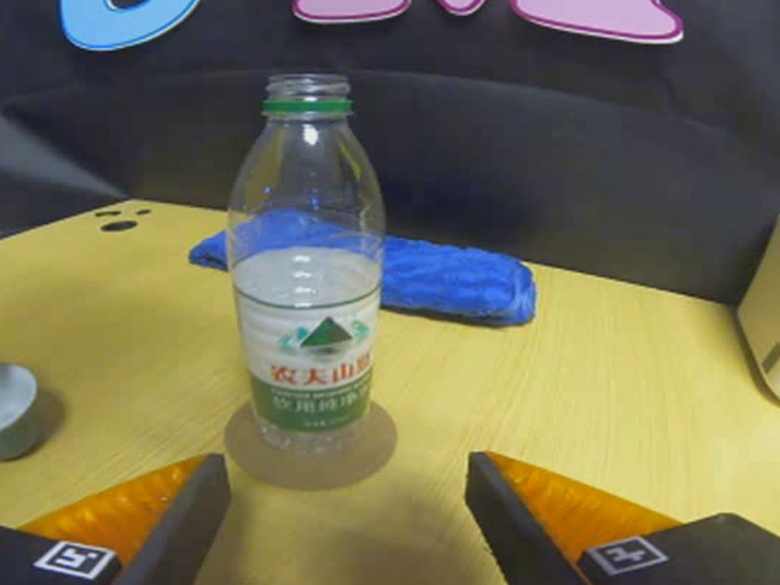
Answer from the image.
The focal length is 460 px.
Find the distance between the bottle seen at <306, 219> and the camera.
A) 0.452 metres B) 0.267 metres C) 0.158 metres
C) 0.158 metres
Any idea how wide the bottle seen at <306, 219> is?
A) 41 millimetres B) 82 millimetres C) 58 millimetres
C) 58 millimetres
